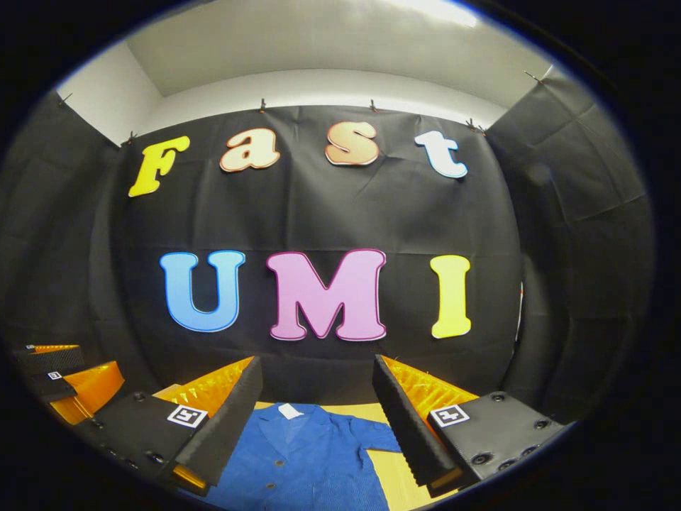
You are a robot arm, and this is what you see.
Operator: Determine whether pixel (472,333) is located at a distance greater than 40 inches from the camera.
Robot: No.
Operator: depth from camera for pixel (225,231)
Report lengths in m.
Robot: About 0.699 metres.
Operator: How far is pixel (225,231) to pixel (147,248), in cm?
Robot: About 35.5 centimetres.
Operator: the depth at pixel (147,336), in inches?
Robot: About 23.3 inches.
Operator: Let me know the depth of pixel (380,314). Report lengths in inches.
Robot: About 27.5 inches.
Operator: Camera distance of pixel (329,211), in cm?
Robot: About 74.4 centimetres.
